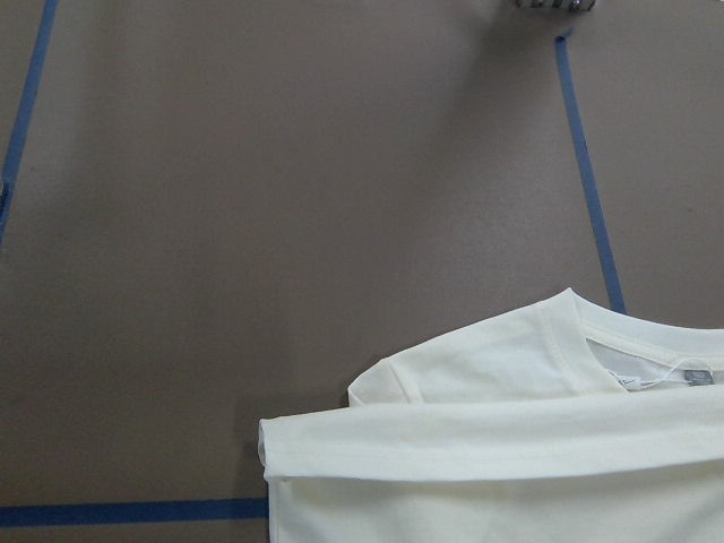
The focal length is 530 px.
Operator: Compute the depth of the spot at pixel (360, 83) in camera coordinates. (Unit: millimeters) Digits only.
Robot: 396
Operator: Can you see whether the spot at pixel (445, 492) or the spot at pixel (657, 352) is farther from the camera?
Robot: spot at pixel (657, 352)
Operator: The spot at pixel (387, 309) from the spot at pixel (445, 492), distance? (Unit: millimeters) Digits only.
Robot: 111
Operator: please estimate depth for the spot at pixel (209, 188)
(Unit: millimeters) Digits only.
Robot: 352
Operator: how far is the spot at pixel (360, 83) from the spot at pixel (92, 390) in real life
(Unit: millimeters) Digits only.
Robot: 277
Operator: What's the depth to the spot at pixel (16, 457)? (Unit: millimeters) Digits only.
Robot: 280
